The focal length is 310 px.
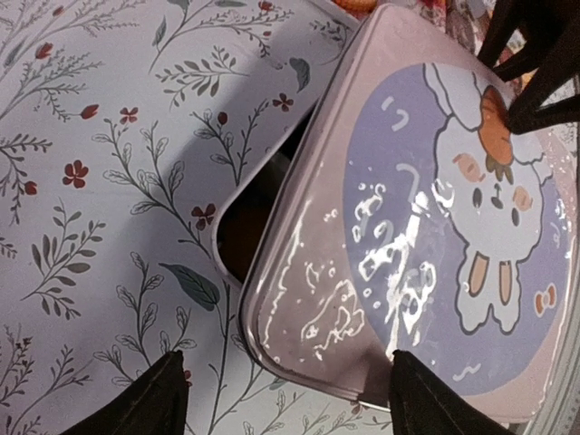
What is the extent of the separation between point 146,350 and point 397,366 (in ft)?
0.39

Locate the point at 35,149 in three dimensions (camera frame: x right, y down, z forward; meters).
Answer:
(-0.148, -0.037, 0.138)

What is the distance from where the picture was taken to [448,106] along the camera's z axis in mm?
126

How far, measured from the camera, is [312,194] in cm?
10.2

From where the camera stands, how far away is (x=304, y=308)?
3.63 inches

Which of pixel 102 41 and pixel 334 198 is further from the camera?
pixel 102 41

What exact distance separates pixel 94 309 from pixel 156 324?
0.04 m

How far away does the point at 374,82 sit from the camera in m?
0.12

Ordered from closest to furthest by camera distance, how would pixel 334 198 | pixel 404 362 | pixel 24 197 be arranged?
pixel 404 362
pixel 334 198
pixel 24 197

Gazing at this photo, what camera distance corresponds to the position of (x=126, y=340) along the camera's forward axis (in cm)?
13.4

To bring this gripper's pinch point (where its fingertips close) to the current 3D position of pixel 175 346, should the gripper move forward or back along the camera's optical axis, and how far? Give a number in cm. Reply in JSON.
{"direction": "forward", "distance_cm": 4.6}

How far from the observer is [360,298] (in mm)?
98

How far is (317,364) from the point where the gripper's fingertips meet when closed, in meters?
0.01

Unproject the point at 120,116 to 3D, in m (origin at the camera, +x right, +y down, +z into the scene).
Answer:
(-0.096, -0.056, 0.154)

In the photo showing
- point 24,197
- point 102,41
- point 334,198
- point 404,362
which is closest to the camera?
point 404,362

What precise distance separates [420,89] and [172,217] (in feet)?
0.45

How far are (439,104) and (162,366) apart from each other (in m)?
0.15

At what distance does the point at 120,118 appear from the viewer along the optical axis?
154 mm

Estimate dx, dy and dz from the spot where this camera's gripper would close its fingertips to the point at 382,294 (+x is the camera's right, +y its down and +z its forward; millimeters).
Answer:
(33, -24, 7)

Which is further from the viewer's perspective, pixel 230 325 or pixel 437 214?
pixel 230 325

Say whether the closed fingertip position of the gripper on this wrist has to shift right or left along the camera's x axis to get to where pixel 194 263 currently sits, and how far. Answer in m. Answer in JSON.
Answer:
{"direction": "left", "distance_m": 0.047}

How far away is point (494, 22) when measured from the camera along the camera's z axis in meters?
0.14

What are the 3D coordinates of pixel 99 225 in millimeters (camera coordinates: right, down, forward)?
(-99, 6, 142)

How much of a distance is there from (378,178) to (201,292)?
101 millimetres

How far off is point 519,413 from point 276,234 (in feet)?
0.51

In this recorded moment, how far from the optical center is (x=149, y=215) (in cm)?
14.9

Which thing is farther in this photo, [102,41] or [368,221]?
[102,41]
